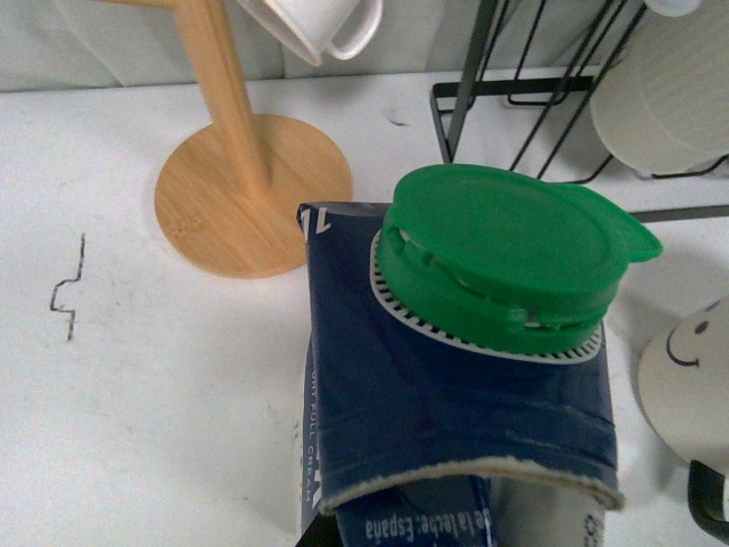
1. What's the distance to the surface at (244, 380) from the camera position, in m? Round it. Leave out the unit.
0.25
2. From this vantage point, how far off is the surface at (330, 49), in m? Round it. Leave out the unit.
0.23
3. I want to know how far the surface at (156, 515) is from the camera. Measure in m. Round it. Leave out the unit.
0.22
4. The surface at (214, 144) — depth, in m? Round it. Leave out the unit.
0.30
